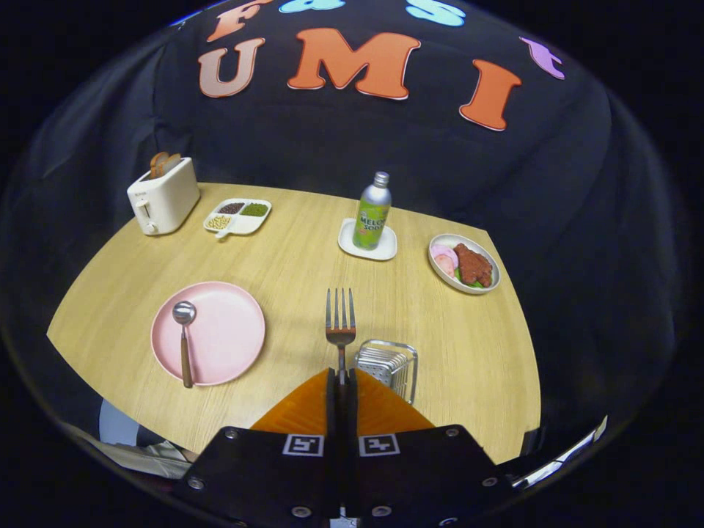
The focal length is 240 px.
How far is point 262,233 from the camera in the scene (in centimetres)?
55.0

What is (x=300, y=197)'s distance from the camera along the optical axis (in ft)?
2.320

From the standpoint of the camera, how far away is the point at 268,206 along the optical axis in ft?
2.042

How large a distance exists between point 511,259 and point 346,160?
0.779 metres

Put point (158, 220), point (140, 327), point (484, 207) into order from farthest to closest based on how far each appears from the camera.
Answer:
point (484, 207), point (158, 220), point (140, 327)

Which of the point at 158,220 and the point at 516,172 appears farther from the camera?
the point at 516,172

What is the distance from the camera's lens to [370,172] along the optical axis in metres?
0.727

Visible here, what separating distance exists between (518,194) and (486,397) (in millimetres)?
719

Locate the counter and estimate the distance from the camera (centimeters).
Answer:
(300,257), 50.9 centimeters

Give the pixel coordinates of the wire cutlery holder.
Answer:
(389, 364)

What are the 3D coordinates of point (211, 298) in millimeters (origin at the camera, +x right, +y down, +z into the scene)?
(-254, 70, 378)

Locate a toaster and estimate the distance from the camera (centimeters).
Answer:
(163,196), 41.2 centimeters

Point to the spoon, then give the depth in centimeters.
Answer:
(185,339), 29.8 centimeters

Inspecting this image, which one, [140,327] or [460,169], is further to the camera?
[460,169]

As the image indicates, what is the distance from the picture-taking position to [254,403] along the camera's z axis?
26.6 cm

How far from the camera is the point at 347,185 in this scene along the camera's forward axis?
2.553 feet

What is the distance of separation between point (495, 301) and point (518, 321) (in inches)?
3.30

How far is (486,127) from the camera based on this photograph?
0.516 meters

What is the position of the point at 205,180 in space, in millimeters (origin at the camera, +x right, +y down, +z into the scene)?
(-618, -419, 833)

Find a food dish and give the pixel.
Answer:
[463, 264]

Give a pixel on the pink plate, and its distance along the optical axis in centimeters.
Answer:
(219, 334), 33.5 centimeters

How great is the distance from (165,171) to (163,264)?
0.877 ft

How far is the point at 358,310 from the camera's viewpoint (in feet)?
1.390
